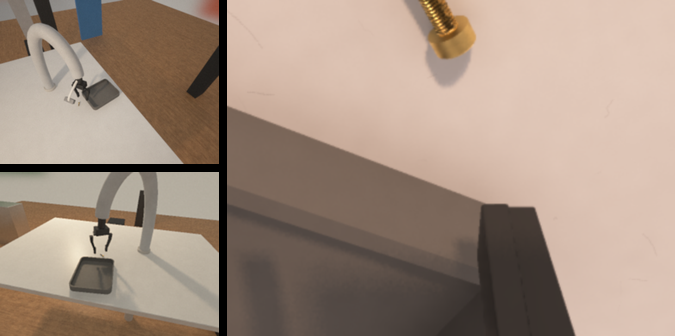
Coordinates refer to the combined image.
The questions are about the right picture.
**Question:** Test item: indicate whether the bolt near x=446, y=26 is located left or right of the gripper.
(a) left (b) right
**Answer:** b

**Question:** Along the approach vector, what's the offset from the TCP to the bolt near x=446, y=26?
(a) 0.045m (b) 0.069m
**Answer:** a

